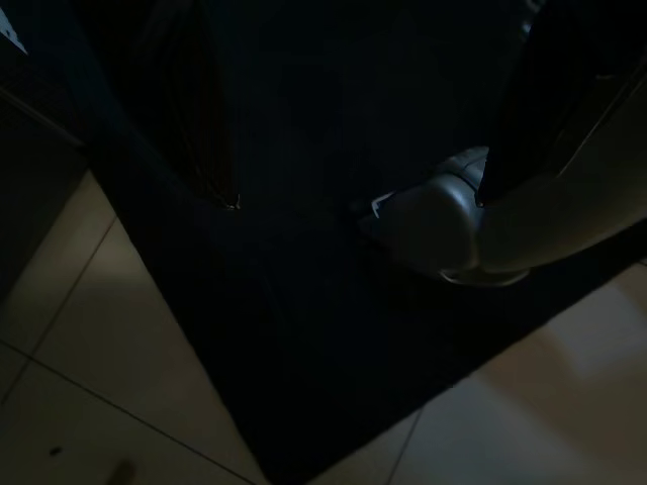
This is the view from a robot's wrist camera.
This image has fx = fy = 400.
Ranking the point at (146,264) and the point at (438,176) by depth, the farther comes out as the point at (146,264).
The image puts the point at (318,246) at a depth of 60.8 cm.
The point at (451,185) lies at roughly 30.0 cm from the camera.
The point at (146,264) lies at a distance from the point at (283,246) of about 21.3 cm.
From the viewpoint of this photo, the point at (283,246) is 60.9 cm away.
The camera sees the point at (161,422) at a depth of 58.2 cm.
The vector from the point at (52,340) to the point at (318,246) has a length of 43.1 cm.
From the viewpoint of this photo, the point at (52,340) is 60.5 cm away.
